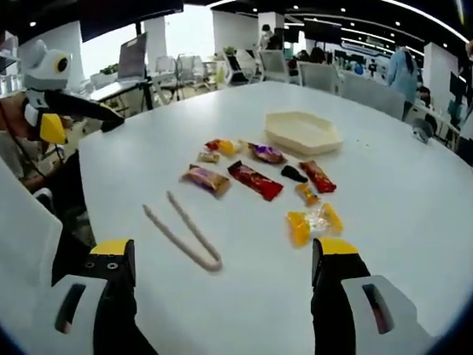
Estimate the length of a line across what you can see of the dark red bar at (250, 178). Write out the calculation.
Physical span: about 9.3 cm
Opposite edges: (230, 166), (278, 195)
Apparent span = sqrt((278 - 230)^2 + (195 - 166)^2) = 56 px
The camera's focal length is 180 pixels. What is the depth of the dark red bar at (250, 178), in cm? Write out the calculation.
Depth = focal length * physical span / apparent span = 180 * 9.3 / 56 = 29.9 cm
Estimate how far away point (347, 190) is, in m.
0.262
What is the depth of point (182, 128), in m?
0.492
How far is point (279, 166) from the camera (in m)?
0.330
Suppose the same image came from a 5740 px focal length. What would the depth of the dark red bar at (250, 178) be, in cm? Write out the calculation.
Depth = focal length * physical span / apparent span = 5740 * 9.3 / 56 = 953.3 cm
